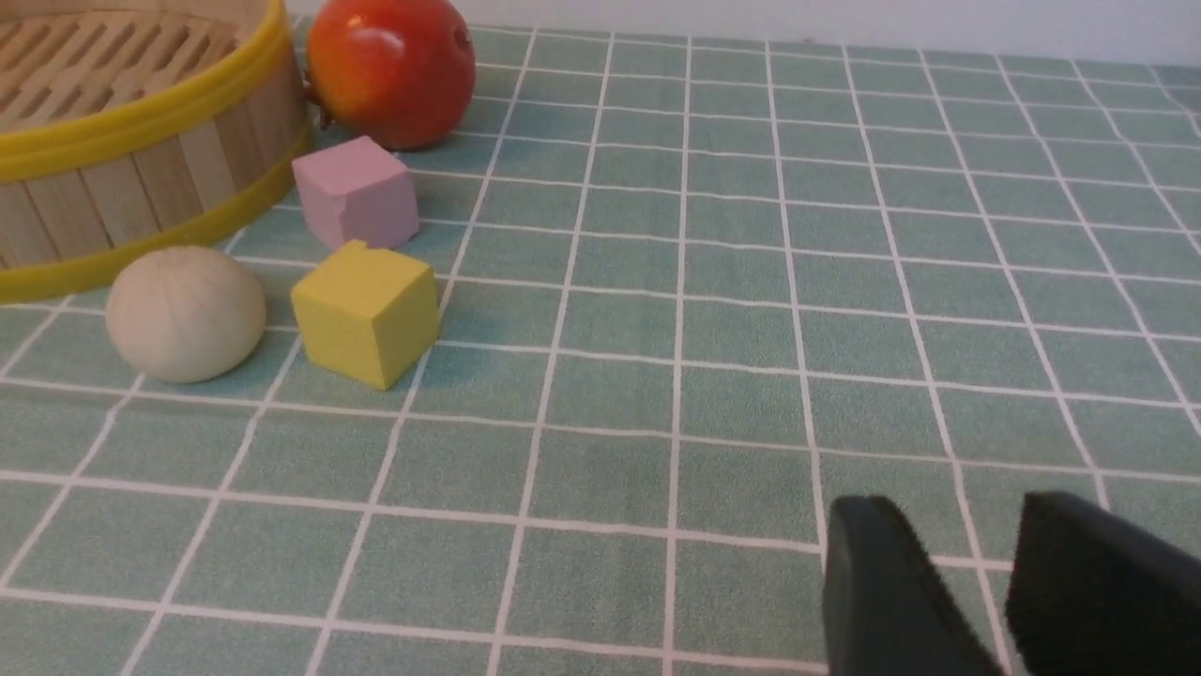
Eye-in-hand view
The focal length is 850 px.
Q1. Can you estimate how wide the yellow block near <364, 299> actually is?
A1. 5.3 centimeters

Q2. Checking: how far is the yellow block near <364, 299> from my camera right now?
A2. 29.1 centimeters

